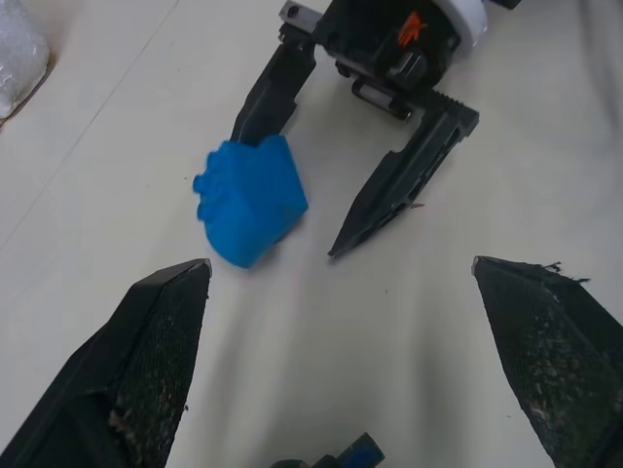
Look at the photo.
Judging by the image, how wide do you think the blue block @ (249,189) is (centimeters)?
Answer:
approx. 5.0 cm
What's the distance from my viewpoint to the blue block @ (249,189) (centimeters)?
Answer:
approx. 16.6 cm
